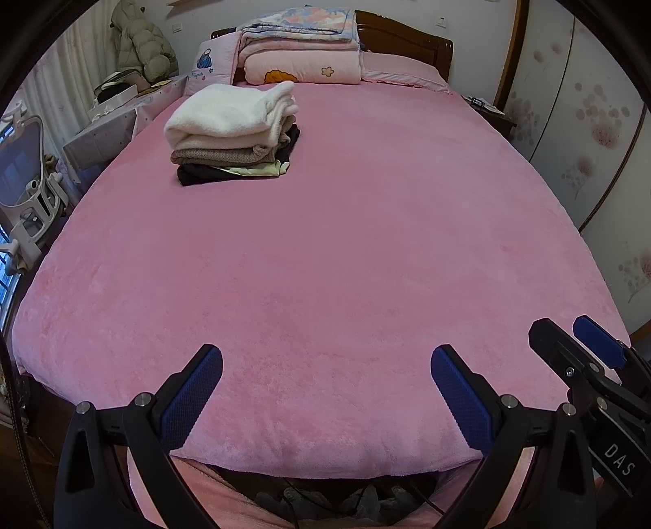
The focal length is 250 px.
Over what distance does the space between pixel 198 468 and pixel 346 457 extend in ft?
0.60

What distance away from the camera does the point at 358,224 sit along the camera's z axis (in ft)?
1.44

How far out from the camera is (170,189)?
515mm

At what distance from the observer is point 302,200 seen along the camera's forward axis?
478 mm

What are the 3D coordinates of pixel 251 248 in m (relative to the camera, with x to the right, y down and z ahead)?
(-0.120, -0.045, 0.402)

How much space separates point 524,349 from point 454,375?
0.34 meters

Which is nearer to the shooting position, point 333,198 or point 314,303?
point 314,303

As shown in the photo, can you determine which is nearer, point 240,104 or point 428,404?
point 428,404

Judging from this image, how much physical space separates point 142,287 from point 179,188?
287mm

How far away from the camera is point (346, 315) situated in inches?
12.85

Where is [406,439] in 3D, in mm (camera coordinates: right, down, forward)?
(96, 190, 235)

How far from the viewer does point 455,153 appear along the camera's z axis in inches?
26.48

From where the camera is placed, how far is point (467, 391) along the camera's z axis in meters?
0.07

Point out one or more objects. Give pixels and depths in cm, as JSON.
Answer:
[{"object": "bed", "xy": [326, 252], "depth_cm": 39.7}]

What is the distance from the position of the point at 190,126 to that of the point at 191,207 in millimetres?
184

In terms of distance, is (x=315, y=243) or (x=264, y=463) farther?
(x=315, y=243)

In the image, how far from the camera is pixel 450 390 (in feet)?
0.29

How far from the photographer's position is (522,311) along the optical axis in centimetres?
32.8
